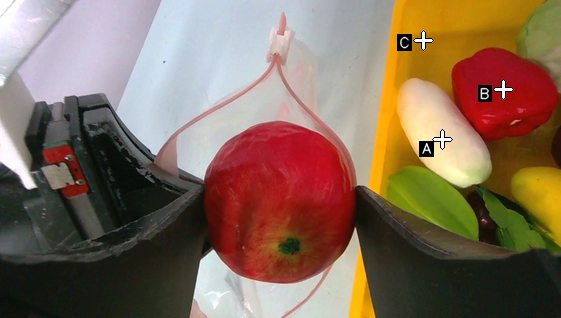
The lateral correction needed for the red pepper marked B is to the right.
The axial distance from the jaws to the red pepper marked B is 13.3 cm.
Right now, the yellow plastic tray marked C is 32.1 cm from the gripper tips.
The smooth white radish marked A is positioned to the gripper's right.
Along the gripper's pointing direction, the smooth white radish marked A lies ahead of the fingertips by 11.1 cm.
